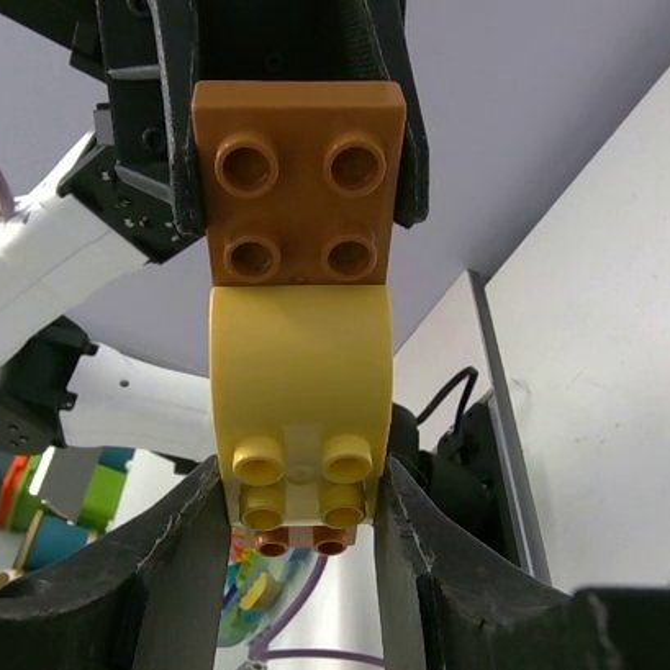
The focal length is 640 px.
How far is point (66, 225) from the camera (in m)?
0.313
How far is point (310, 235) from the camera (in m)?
0.108
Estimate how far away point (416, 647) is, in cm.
6.9
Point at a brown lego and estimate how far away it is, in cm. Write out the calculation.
Position in the image: (298, 156)
Edge pixels: (298, 82), (298, 284)
Size in pixels = 284 − 82 = 202 px
Physical size ≈ 3.3 cm
Distance = focal length × physical size ÷ size in pixels = 640 × 3.3 ÷ 202 = 10.5 cm
